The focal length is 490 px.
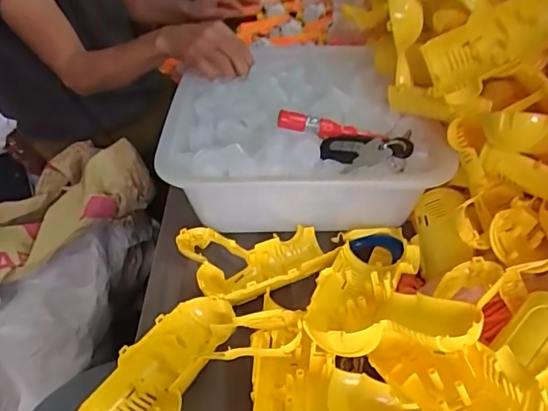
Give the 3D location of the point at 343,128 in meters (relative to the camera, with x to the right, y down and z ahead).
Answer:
(0.070, -0.077, 0.497)

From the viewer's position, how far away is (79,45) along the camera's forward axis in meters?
0.73

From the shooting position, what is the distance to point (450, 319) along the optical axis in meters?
0.34

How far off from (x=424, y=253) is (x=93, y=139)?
65.7 centimetres

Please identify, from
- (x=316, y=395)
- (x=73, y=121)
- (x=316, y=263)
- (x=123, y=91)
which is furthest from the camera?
(x=123, y=91)

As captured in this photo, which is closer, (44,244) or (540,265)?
(540,265)

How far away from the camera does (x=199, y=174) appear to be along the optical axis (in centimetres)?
45.9

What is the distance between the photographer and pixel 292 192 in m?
0.46

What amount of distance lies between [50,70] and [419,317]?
26.74 inches

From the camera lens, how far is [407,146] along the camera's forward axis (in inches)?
19.39

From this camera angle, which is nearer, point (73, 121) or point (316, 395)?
point (316, 395)

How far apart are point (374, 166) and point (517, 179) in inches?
4.97

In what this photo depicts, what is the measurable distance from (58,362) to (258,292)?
1.593 ft

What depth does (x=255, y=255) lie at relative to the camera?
0.48 metres

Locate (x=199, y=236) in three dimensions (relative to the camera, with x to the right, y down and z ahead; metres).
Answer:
(-0.076, 0.032, 0.507)

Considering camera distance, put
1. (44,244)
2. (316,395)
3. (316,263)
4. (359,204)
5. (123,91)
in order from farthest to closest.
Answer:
(123,91), (44,244), (359,204), (316,263), (316,395)

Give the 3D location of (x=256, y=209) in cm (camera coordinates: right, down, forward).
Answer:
(-1.7, 0.3, 48.4)

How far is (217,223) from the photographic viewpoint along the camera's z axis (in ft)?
1.66

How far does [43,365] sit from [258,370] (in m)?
0.53

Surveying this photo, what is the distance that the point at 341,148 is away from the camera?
0.49m

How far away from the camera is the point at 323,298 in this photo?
39.6 centimetres

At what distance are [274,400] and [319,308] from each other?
0.08 meters

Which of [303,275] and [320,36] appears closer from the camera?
[303,275]
